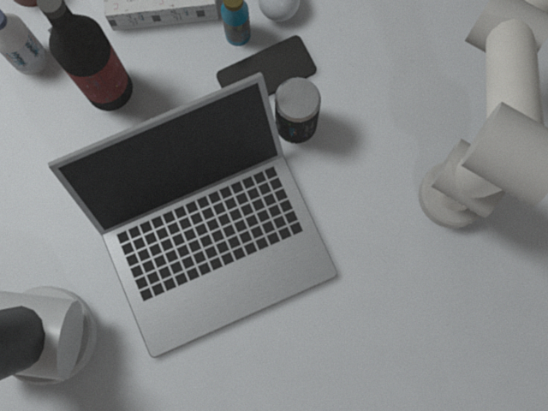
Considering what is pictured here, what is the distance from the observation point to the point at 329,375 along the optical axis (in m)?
1.051

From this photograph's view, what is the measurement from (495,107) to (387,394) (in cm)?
47.8

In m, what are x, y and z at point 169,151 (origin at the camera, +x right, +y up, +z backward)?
(-0.147, 0.075, -0.991)

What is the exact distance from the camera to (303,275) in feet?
3.501

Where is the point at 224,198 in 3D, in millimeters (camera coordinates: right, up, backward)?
(-76, 11, -1089)

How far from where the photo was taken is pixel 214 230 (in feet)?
3.546

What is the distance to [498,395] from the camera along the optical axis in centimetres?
104.4

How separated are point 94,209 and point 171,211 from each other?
120 mm

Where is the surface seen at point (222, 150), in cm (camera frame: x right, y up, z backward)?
(-7.6, 8.0, -103.2)

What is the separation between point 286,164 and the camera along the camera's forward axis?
109.9 centimetres

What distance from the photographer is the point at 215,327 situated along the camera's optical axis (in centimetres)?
105.4

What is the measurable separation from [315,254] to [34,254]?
432 mm

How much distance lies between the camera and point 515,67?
802 millimetres

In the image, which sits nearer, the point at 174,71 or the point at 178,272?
the point at 178,272

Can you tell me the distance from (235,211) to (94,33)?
0.331 meters

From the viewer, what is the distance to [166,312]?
3.473 feet

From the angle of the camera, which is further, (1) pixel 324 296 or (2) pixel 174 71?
(2) pixel 174 71

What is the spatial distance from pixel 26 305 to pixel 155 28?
49.2cm

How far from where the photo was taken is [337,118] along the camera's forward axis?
1124 millimetres

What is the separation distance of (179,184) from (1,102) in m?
0.336
